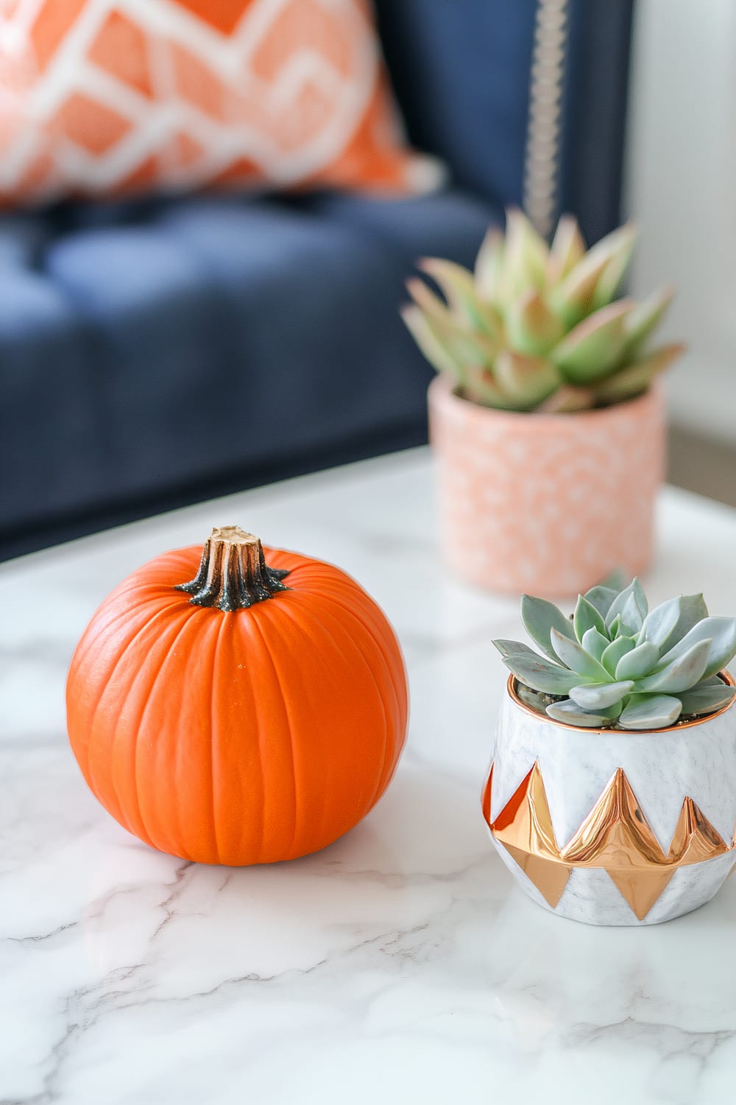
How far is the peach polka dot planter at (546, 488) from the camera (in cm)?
87.7
